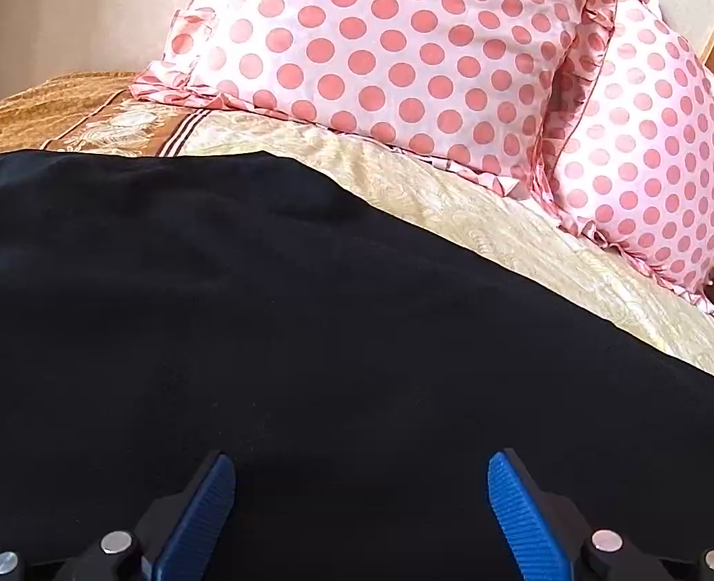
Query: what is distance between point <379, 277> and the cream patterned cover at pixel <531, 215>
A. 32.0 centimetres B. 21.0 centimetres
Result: A
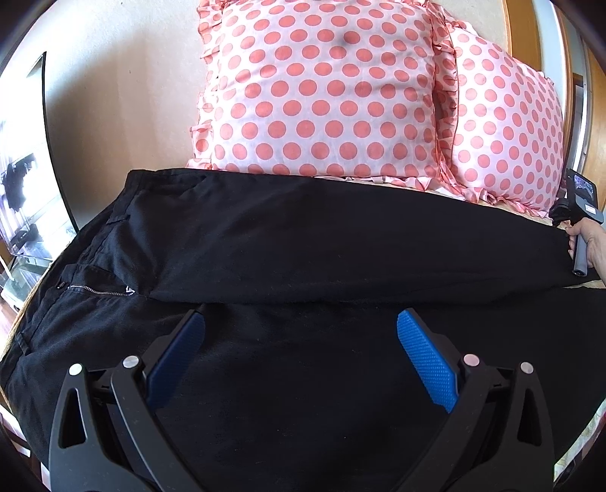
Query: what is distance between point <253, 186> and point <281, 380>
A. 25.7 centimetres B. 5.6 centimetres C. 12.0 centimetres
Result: A
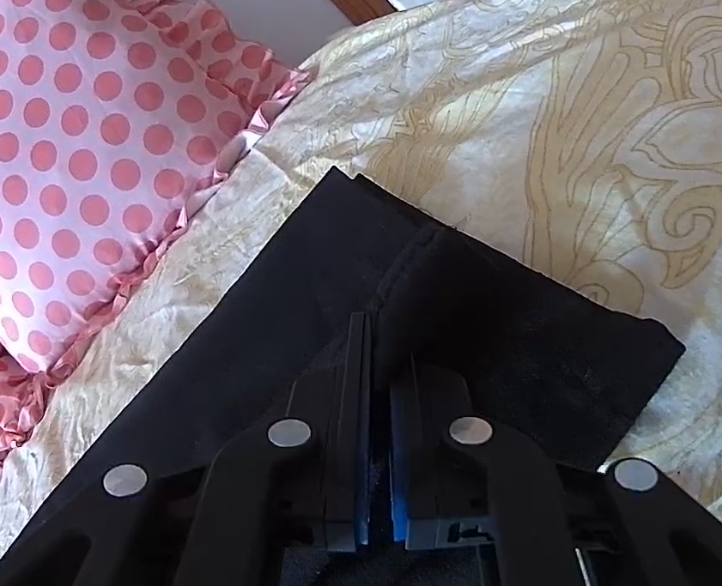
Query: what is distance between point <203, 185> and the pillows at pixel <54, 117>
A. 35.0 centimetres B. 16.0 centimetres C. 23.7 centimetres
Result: B
